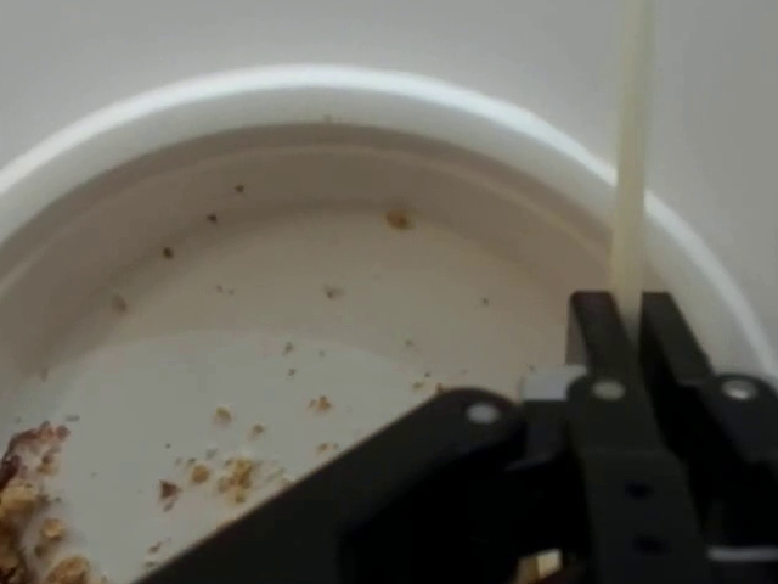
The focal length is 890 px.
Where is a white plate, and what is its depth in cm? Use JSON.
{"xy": [46, 321], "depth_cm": 20.6}
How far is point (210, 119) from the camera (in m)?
0.189
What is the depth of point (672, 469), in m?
0.101
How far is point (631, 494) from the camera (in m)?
0.096
